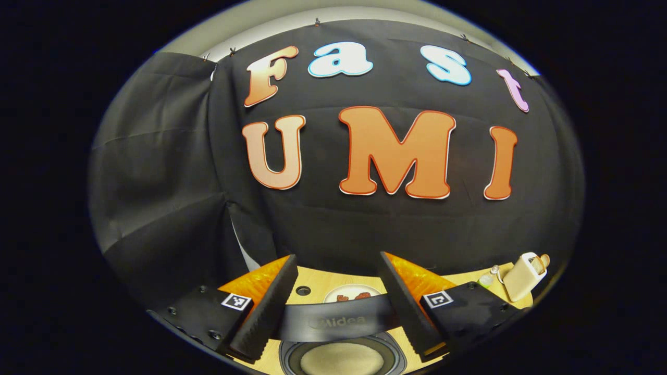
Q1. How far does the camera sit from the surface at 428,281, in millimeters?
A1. 86 mm.

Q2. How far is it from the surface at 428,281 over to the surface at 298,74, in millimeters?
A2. 724 mm.

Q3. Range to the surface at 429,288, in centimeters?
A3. 7.7 cm.

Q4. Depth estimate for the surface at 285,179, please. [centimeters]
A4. 61.5 cm.

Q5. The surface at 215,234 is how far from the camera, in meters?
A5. 0.674 m.

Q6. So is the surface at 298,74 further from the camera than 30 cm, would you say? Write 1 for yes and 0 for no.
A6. 1

